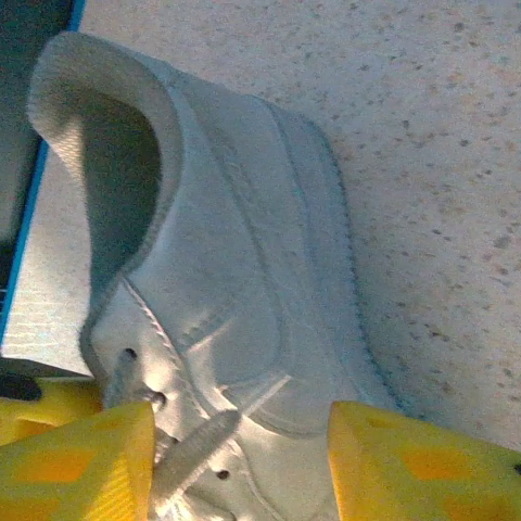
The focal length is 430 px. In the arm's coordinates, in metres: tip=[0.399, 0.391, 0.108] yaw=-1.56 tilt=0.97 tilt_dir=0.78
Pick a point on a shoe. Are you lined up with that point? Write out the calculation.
Shoe: pixel (244, 272)
Going straight down, the gripper lands at: (420, 386)
Offset right in the image ~ -0.019 m
Offset up in the image ~ 0.038 m
Image right, in the arm's axes = (cos(yaw), sin(yaw)) = (cos(-1.56), sin(-1.56)) = (0.011, -1.000)
Image up, in the arm's axes = (-sin(yaw), cos(yaw)) = (1.000, 0.011)
Move = offset right * image right + offset up * image up = -0.019 * (0.011, -1.000) + 0.038 * (1.000, 0.011) = (0.038, 0.019) m
Goal = tip + move = (0.399, 0.391) + (0.038, 0.019) = (0.437, 0.410) m
Length of the move = sqrt(0.038**2 + 0.019**2) = 0.042 m
Lined up (within 0.02 m)? 0.042 >= 0.02, so no
